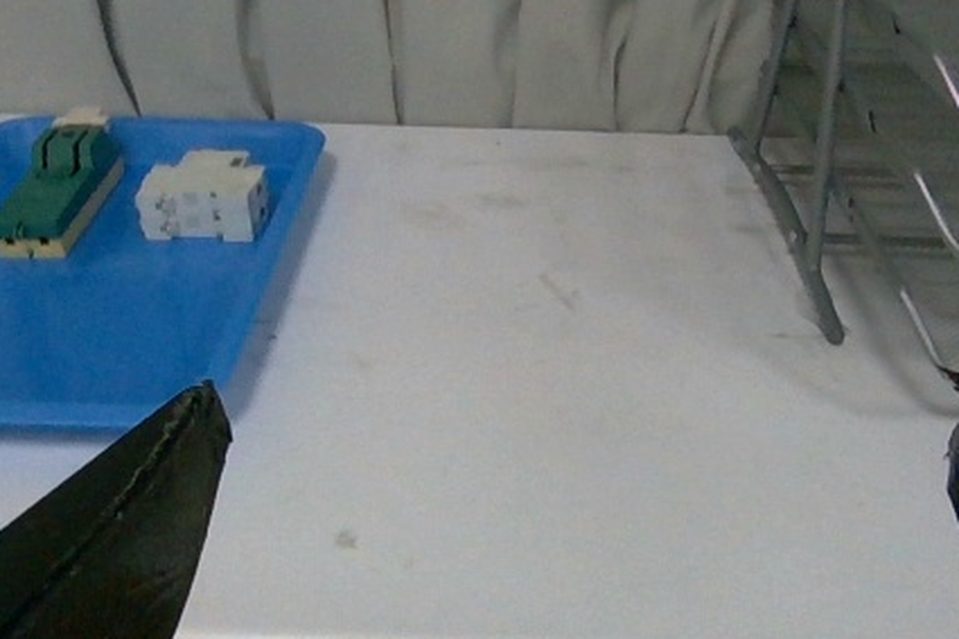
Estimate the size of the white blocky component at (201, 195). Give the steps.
Real size ≈ 8.3 cm
Opposite edges: (138, 195), (267, 195)
Size in the image = 267 - 138 = 129 px
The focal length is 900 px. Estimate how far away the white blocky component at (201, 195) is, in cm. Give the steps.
Distance from the camera = focal length × real size / size in the image = 900 × 8.3 / 129 = 57.9 cm
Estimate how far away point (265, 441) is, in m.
0.457
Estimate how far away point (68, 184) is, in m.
0.615
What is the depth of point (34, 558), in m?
0.071
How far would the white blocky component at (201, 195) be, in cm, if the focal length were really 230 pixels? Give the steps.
Distance from the camera = focal length × real size / size in the image = 230 × 8.3 / 129 = 14.8 cm
